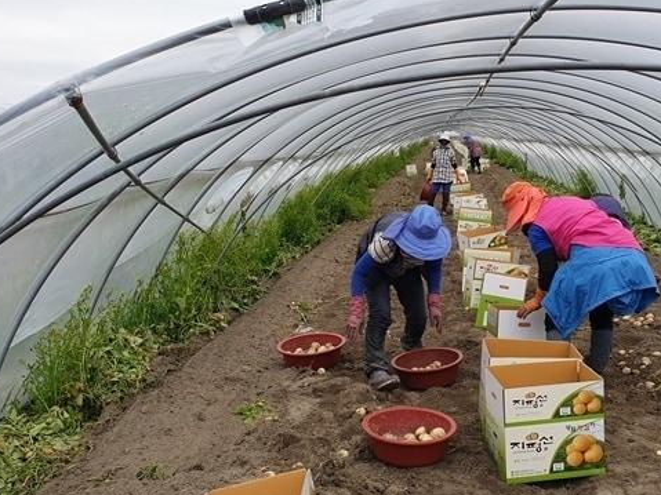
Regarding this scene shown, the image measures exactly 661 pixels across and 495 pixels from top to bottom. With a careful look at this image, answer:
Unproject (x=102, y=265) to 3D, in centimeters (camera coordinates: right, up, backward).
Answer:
(-192, -15, -633)

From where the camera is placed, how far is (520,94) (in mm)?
11101

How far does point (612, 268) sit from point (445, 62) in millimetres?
3946

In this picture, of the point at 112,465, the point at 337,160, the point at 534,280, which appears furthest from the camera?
the point at 337,160

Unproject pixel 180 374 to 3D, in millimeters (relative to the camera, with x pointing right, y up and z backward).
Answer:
(-1235, -1057, -6106)

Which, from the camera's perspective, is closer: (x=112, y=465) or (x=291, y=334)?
(x=112, y=465)

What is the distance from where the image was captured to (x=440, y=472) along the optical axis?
4.02 metres

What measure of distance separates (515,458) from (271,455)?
1.47 metres

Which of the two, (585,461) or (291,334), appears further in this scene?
(291,334)

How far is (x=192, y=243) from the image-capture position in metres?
7.83

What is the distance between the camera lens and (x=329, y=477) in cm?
392

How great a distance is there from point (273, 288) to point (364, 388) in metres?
3.88

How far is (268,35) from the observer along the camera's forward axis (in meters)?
3.83

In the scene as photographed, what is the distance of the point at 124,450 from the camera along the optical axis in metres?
4.75

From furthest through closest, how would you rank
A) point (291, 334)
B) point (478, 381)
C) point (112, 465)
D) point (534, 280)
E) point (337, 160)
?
1. point (337, 160)
2. point (534, 280)
3. point (291, 334)
4. point (478, 381)
5. point (112, 465)

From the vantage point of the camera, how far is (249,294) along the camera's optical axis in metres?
8.42

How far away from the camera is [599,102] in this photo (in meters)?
9.63

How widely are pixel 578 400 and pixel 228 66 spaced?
271 centimetres

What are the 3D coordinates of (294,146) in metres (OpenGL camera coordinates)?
(-0.51, 1.47, -10.50)

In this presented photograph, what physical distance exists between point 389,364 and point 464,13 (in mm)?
2670

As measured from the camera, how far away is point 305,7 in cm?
370

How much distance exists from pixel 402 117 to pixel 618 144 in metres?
4.50
